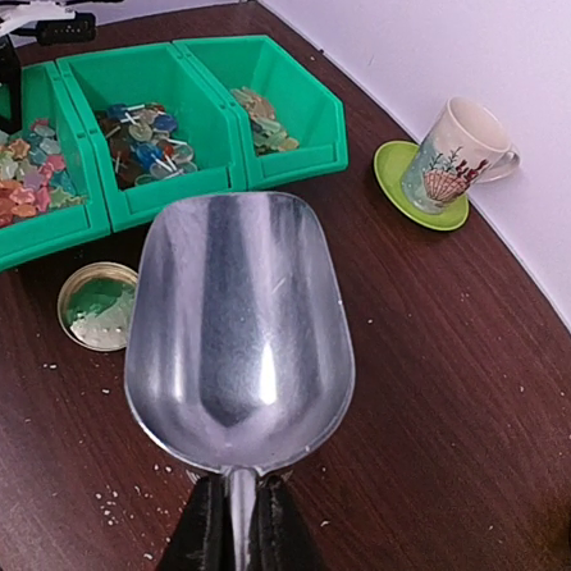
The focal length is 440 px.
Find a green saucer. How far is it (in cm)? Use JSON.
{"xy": [394, 155], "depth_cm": 55.8}
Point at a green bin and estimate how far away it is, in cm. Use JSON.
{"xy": [255, 62], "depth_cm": 47.4}
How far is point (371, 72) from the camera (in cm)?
64.5
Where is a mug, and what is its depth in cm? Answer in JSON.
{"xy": [467, 149], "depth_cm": 42.1}
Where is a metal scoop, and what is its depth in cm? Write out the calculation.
Position in the image: (241, 375)
Edge pixels: (126, 380), (353, 380)
Size in the image = 353 - 126 = 227 px
Actual size ~ 5.5 cm
Distance from the camera = focal length * actual size / size in the image = 440 * 5.5 / 227 = 10.7 cm
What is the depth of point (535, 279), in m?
0.532
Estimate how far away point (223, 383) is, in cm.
11.6
